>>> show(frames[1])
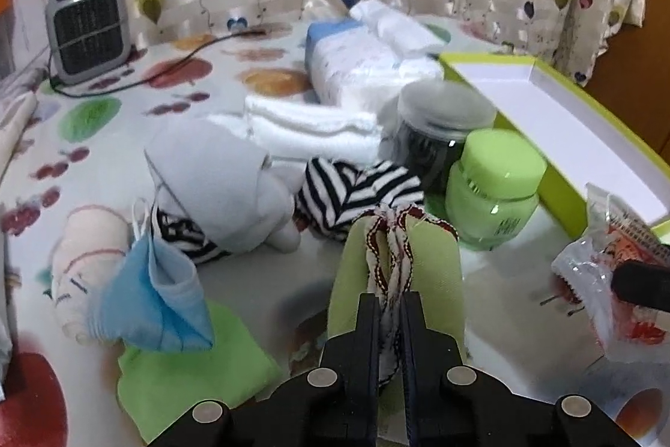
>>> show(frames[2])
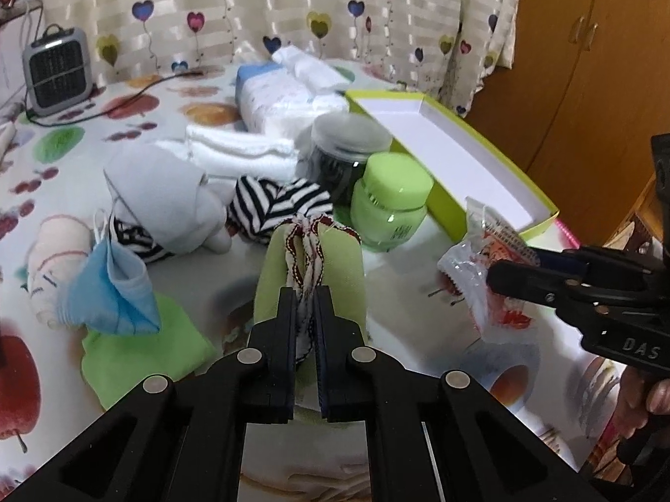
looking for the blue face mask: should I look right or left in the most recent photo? Left.
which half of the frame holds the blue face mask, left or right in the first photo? Left.
